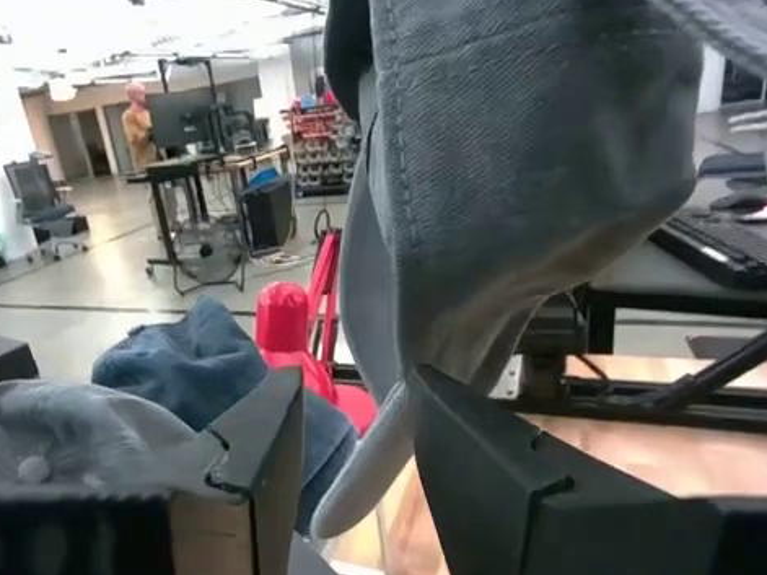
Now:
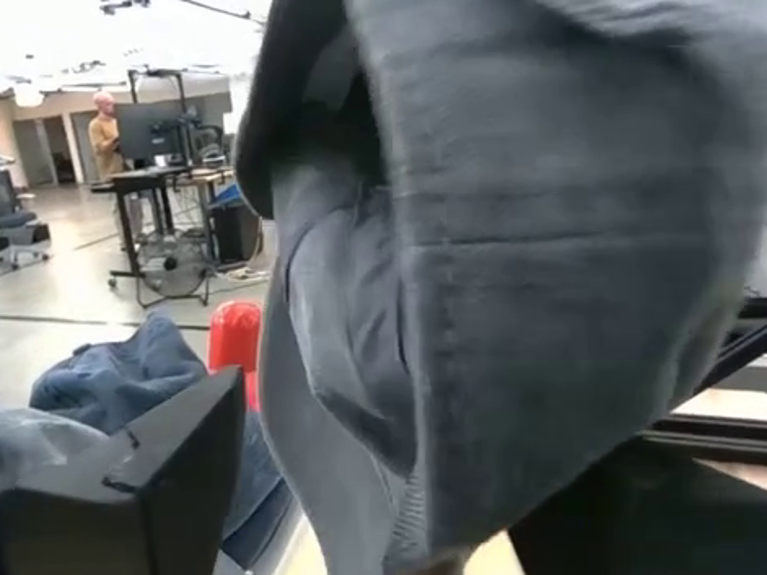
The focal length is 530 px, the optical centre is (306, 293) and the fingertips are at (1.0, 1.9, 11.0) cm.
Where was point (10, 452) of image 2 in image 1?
[81, 424]
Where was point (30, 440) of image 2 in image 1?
[99, 413]
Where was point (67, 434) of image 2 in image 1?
[132, 408]
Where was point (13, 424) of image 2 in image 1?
[83, 399]
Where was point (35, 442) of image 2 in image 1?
[103, 415]
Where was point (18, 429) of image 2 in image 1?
[88, 403]
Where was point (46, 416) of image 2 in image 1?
[111, 392]
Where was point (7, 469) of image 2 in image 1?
[79, 440]
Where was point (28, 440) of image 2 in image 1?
[97, 413]
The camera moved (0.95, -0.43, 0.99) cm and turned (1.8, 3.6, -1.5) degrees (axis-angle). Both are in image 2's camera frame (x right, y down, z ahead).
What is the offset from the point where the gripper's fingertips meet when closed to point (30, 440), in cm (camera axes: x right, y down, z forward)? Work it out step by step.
Same point in image 1: (99, 413)
Lens distortion: small, but the parallax is too slight for a reliable depth
Depth by eye ≈ 28.8 cm
Right of the camera ≈ -15.2 cm
Down from the camera ≈ 8.1 cm
Offset = (right, down, depth) − fingertips = (-15.2, 8.1, 28.8) − (1.0, 1.9, 11.0) = (-16.2, 6.2, 17.8) cm
Between the fingers? no
